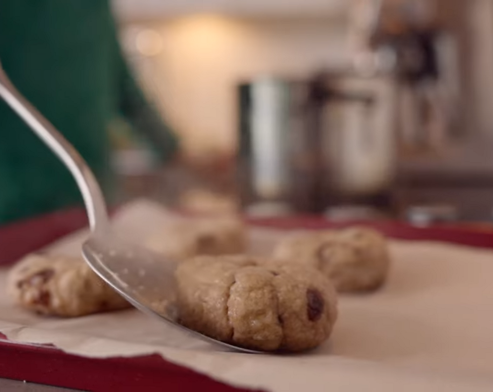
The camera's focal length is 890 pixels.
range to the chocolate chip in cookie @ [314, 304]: 280 millimeters
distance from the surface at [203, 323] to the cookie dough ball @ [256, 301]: 19 millimeters
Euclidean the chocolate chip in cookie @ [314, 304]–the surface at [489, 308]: 85 millimeters
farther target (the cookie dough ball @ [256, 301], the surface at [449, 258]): the surface at [449, 258]
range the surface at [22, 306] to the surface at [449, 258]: 184 millimeters
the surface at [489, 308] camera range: 330 millimeters
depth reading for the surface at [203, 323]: 280 millimeters
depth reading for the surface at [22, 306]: 309 millimeters
